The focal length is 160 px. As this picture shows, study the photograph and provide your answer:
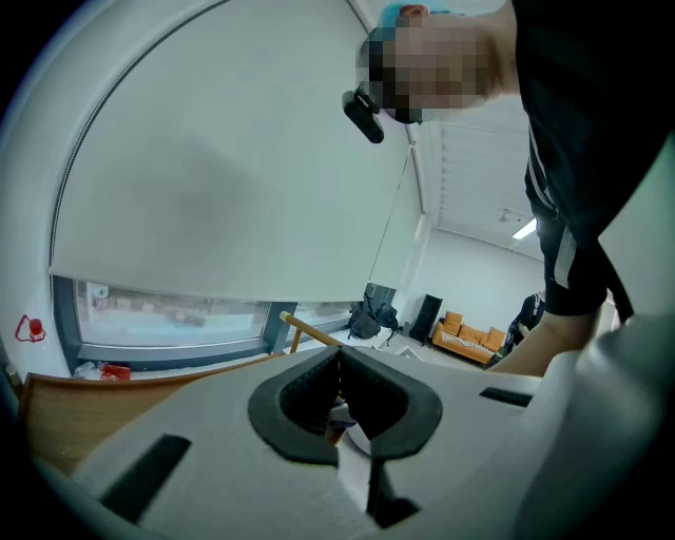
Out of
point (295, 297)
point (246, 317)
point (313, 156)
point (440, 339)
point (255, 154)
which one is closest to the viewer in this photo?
point (255, 154)

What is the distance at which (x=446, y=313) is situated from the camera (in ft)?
10.106

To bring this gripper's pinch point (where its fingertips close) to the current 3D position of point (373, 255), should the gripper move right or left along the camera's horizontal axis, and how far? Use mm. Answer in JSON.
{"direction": "right", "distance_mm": 327}

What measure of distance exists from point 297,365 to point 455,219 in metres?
4.466

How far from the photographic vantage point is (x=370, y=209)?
111.9 cm

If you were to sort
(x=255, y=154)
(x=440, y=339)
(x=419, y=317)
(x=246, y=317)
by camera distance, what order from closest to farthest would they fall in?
(x=255, y=154) → (x=246, y=317) → (x=440, y=339) → (x=419, y=317)

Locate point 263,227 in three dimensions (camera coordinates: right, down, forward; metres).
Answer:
(-0.257, -0.147, 0.518)

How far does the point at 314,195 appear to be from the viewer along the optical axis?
2.176 ft

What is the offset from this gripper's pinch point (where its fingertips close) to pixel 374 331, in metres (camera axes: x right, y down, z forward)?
(0.380, 0.583, 1.415)

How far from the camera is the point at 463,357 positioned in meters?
2.509

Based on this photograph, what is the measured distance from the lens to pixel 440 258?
343.7 cm

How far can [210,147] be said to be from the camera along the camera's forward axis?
29.9 cm

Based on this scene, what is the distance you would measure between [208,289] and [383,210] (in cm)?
134.4

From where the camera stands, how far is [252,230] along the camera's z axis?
19.26 inches

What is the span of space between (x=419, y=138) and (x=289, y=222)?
6.609 feet

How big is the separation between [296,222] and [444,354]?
3.570 m

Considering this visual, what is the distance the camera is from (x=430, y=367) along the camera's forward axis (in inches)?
2.80

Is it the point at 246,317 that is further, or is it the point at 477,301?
the point at 477,301

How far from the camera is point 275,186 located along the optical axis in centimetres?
50.7

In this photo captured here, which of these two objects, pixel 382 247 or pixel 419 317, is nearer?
pixel 382 247

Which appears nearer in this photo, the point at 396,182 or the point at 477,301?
the point at 396,182

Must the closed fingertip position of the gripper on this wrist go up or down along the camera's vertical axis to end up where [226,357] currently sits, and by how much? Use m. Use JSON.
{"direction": "down", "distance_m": 0.345}

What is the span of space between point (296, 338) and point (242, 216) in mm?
422

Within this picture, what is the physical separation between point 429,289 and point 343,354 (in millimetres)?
3927

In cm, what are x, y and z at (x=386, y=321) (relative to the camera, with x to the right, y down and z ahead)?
(66.0, 69.1, 199.4)

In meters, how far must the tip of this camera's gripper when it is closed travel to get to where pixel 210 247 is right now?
0.486

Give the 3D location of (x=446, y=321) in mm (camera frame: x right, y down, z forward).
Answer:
(2464, 1169, 3053)
